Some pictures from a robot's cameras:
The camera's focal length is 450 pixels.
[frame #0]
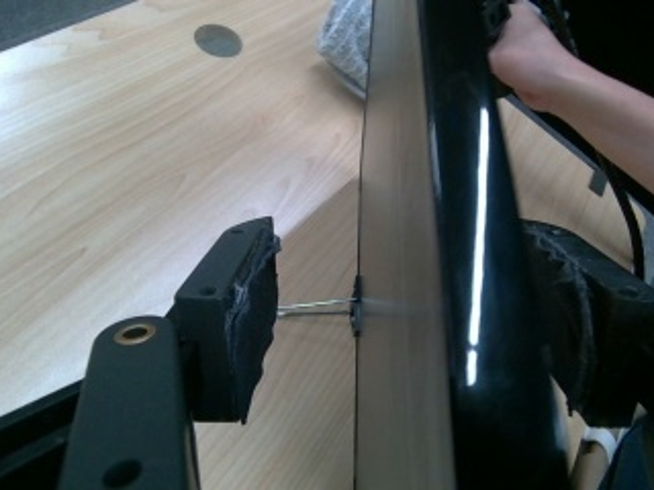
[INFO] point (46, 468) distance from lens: 6.3 centimeters.
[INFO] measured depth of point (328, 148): 44.7 centimeters.
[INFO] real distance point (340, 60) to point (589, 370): 43.9 centimeters.
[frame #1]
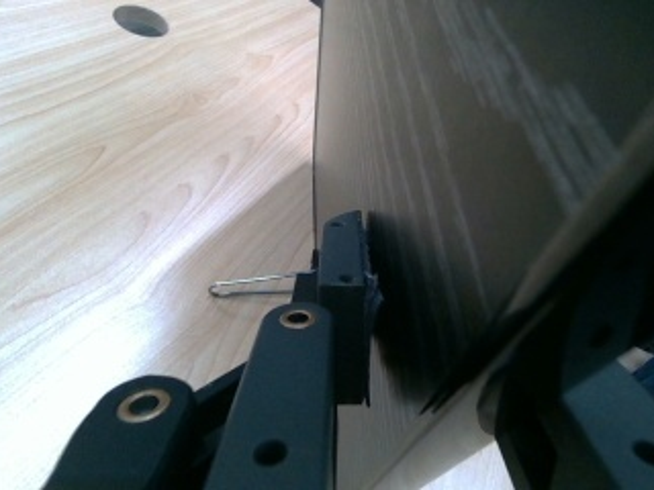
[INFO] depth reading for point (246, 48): 47.7 centimeters.
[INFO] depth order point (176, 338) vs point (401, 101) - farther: Point (176, 338).
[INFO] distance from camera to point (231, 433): 5.5 centimeters.
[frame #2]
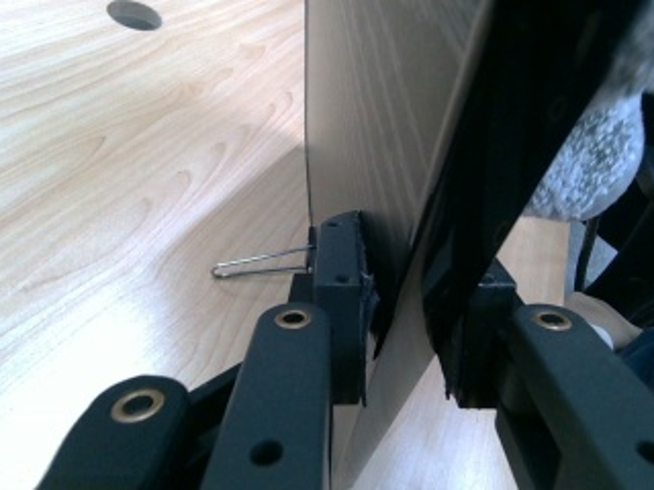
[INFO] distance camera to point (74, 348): 25.3 centimeters.
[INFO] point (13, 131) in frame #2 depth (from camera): 31.8 centimeters.
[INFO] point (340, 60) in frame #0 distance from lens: 45.7 centimeters.
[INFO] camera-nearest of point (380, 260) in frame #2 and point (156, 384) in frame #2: Point (156, 384) in frame #2.
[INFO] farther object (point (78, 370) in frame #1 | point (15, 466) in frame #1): Point (78, 370) in frame #1.
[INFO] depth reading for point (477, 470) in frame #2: 29.6 centimeters.
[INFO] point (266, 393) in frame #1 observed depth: 6.1 centimeters.
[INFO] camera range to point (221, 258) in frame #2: 32.0 centimeters.
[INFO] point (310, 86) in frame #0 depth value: 48.0 centimeters.
